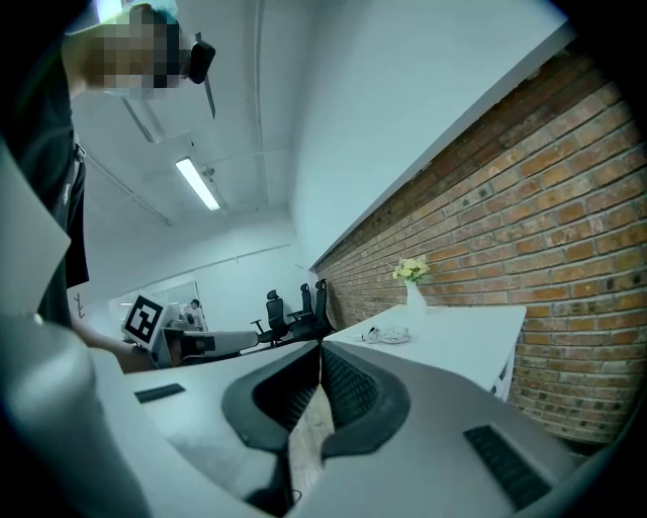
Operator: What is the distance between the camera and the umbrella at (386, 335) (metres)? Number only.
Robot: 0.55
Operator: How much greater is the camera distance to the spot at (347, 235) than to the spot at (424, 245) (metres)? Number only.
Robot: 0.65
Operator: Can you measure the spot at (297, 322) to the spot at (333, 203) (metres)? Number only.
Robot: 2.04
